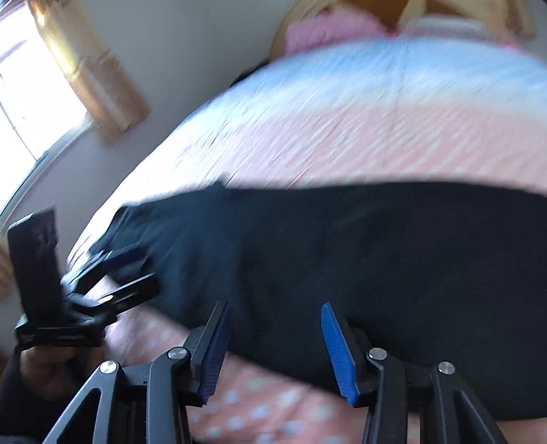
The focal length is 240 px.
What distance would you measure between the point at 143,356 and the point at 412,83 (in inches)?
20.23

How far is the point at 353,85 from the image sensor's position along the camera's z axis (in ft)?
1.219

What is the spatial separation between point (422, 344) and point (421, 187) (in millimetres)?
102

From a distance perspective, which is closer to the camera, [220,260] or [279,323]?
[279,323]

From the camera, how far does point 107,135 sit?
1.143 meters

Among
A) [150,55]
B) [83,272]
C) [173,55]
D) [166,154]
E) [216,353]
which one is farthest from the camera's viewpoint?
[173,55]

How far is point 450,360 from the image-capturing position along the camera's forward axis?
0.241 ft

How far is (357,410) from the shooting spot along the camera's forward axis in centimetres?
8.2

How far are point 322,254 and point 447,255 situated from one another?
7.5cm

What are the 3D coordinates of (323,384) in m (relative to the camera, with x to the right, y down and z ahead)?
(0.025, 0.079, 0.097)

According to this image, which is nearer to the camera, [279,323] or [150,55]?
[279,323]

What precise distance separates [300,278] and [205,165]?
283 millimetres

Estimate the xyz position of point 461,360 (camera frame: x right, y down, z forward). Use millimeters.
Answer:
(86, 60, 70)

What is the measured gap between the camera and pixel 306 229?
165 millimetres

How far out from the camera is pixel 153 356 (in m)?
0.156

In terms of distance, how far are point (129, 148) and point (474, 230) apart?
1.659m

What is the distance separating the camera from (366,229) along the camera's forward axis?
14.3 cm

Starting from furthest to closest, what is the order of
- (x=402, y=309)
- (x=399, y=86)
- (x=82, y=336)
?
1. (x=399, y=86)
2. (x=82, y=336)
3. (x=402, y=309)

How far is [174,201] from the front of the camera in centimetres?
29.6

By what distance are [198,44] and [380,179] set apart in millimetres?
2209

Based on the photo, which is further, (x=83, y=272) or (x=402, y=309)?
(x=83, y=272)

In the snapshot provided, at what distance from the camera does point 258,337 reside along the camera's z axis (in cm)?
13.0

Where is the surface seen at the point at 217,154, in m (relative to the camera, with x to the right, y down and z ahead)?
(-0.090, -0.111, 0.374)
